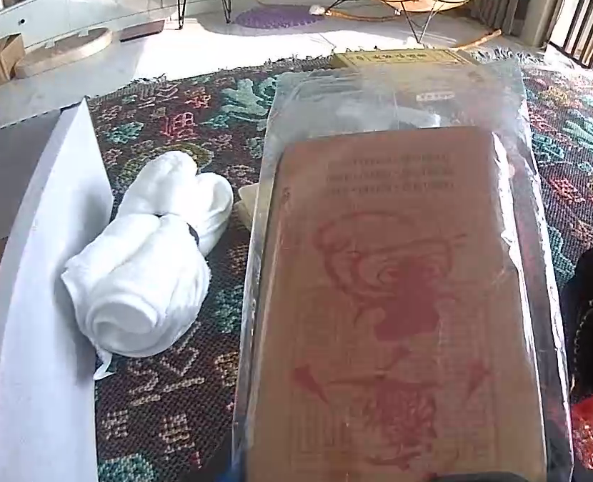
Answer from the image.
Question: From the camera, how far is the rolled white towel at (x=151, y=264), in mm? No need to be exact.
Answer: It's 236 millimeters away.

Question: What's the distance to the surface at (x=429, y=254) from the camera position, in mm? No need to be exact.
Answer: That's 120 millimeters.

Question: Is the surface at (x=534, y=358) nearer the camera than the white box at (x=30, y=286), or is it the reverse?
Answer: Pretty sure it's the surface at (x=534, y=358).

